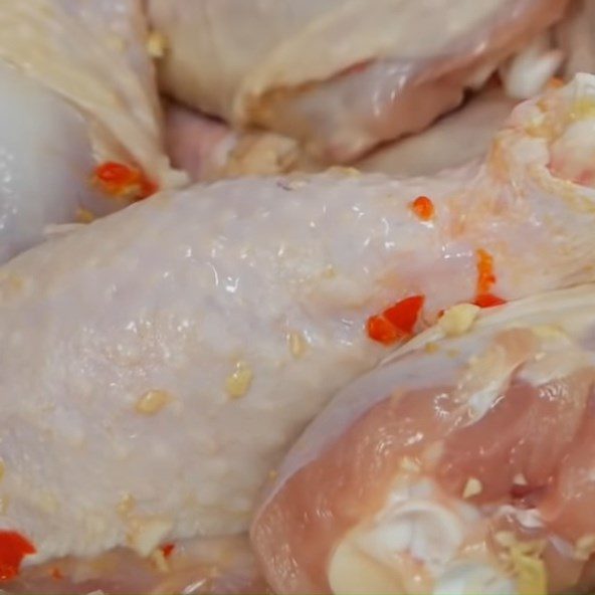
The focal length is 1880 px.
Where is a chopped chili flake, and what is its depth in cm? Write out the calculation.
Pixel: (123, 181)
Endpoints: (93, 172), (156, 190)
Size in the image = sqrt((156 - 93)^2 + (190 - 172)^2) = 66 px
Real size ≈ 1.3 cm
Distance from the camera = focal length * real size / size in the image = 1880 * 1.3 / 66 = 37.0 cm
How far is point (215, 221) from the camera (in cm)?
32.7
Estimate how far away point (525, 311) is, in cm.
32.3
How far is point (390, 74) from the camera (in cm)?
36.4
